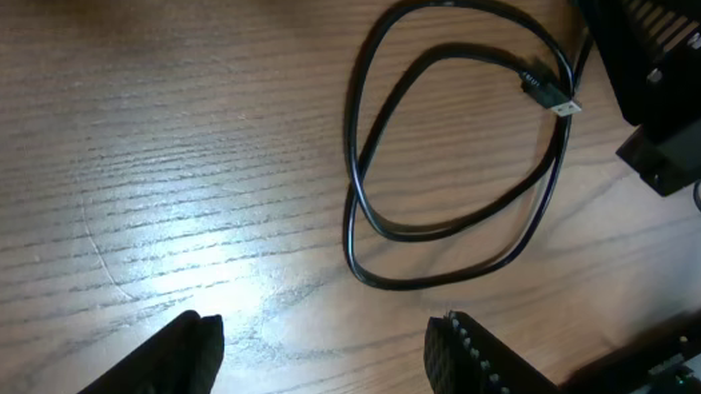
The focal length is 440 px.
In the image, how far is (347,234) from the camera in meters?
0.22

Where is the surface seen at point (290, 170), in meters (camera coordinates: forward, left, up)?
(0.190, 0.027, 0.012)

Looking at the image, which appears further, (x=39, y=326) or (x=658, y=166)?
(x=658, y=166)

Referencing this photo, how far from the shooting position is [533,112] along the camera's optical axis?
24.4 centimetres

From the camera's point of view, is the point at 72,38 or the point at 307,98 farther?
the point at 307,98

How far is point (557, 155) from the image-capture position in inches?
10.46

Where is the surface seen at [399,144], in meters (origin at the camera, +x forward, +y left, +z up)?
(0.212, -0.024, 0.025)

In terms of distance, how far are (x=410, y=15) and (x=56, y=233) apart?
0.17m

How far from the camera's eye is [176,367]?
0.08 meters

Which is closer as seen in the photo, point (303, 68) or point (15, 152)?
point (15, 152)

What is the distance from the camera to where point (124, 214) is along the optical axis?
166 mm

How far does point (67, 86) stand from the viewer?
5.52 inches

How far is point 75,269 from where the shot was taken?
165mm

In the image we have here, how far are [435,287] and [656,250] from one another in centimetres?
22.4

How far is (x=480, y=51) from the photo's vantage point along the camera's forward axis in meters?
0.21

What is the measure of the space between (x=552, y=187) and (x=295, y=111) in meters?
0.18

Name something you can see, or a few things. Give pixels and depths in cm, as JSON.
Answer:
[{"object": "silver-tipped plug", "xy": [552, 87], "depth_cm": 23.9}]

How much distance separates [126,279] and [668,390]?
45.0 centimetres
